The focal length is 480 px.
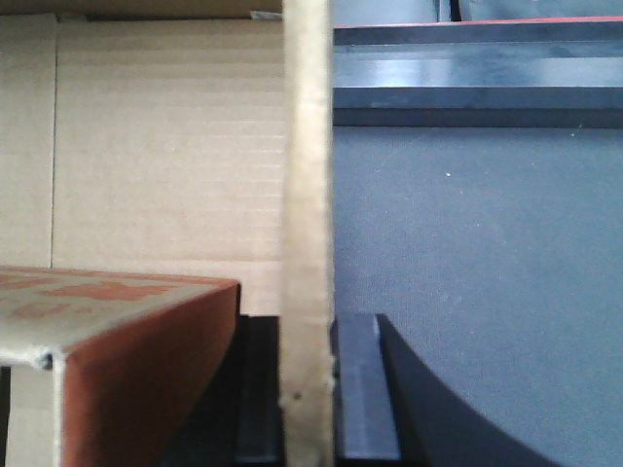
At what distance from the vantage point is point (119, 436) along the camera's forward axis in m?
0.130

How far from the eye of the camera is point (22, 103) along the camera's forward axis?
0.276m

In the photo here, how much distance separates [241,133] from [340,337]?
19.5cm

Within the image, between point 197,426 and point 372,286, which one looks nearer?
point 197,426

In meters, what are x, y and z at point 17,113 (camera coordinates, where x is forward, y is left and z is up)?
(0.277, 0.168, 0.060)

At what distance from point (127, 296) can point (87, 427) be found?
0.202 feet

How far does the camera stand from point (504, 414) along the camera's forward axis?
473 millimetres

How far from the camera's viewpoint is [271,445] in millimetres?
72

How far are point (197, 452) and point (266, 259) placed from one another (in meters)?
0.196

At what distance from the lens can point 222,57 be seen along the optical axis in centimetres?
27.1

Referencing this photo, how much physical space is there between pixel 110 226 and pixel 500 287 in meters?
0.436

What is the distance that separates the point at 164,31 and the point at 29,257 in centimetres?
14.6

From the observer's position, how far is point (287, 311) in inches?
3.11

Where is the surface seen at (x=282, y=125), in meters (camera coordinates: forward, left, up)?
(0.270, 0.017, 0.052)

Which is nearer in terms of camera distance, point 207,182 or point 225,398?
point 225,398

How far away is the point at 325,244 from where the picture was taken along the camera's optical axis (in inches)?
3.14

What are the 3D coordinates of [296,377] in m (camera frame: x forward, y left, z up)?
(0.079, 0.003, -0.026)

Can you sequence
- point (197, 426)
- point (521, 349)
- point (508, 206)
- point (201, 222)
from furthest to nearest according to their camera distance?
point (508, 206) > point (521, 349) > point (201, 222) > point (197, 426)

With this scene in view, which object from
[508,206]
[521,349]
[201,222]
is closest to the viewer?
[201,222]

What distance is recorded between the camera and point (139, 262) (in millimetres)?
263

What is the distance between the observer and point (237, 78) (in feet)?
0.889

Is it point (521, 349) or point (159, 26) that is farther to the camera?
point (521, 349)

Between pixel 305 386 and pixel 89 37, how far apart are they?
0.870ft
